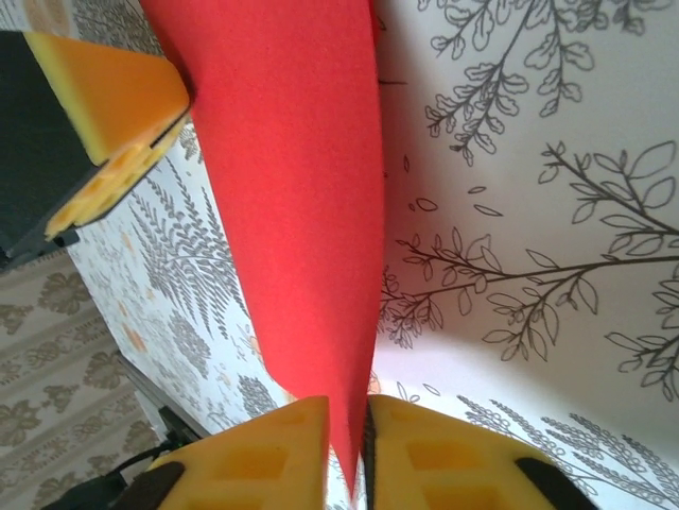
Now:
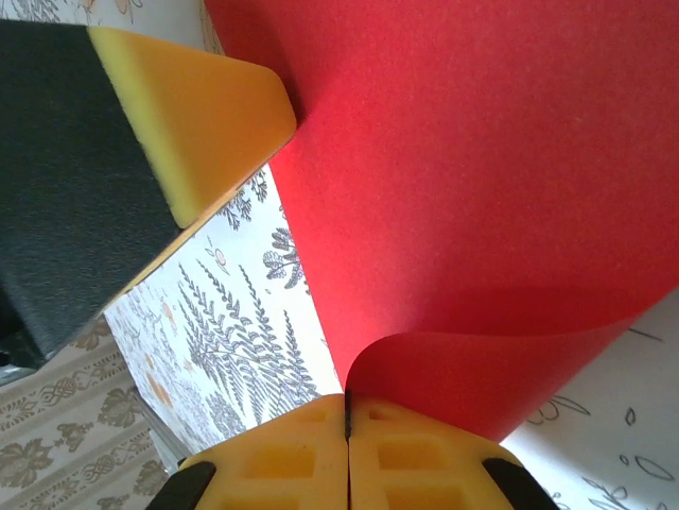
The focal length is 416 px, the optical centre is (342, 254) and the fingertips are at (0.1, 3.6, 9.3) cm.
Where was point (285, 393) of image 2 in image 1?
[218, 278]
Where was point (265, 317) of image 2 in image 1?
[191, 202]
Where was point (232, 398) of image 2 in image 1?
[185, 310]
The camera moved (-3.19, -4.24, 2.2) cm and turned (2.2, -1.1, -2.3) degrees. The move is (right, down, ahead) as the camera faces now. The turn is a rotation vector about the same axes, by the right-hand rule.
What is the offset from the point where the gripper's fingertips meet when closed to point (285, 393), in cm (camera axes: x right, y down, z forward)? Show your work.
In image 1: (218, 278)
Lens distortion: small
Corrected for the turn = (218, 278) rotated by (-2.2, 1.1, 2.3) degrees = (225, 289)
Shift in y = 289 − 393 = -104 px
Pixels from centre = 289 − 254 = 35 px
Depth = (focal length × move down − pixels from centre × move ahead) / shift = (416 × (-4.24) − 35 × 2.2) / (-104) = (-1763.84 − 77) / (-104) = -1840.84 / (-104) = 17.7 cm
Right of the camera = (x − centre x) × depth / focal length = (285 − 342) × 17.7 / 416 = -2.4 cm
Down from the camera = (y − centre y) × depth / focal length = (393 − 254) × 17.7 / 416 = 5.9 cm
Offset = (right, down, depth) − fingertips = (-2.4, 5.9, 17.7) − (0.1, 3.6, 9.3) = (-2.5, 2.3, 8.4) cm
Would closing now pinch that exact spot? no
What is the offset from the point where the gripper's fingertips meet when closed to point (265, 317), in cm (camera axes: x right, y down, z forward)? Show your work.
In image 1: (191, 202)
Lens distortion: small
Corrected for the turn = (191, 202) rotated by (-2.2, 1.1, 2.3) degrees = (202, 213)
Shift in y = 213 − 317 = -104 px
Pixels from centre = 213 − 254 = -41 px
Depth = (focal length × move down − pixels from centre × move ahead) / shift = (416 × (-4.24) − (-41) × 2.2) / (-104) = (-1763.84 − (-90.2)) / (-104) = -1673.64 / (-104) = 16.1 cm
Right of the camera = (x − centre x) × depth / focal length = (265 − 342) × 16.1 / 416 = -3.0 cm
Down from the camera = (y − centre y) × depth / focal length = (317 − 254) × 16.1 / 416 = 2.4 cm
Offset = (right, down, depth) − fingertips = (-3.0, 2.4, 16.1) − (0.1, 3.6, 9.3) = (-3.1, -1.2, 6.8) cm
Would closing now pinch that exact spot? no
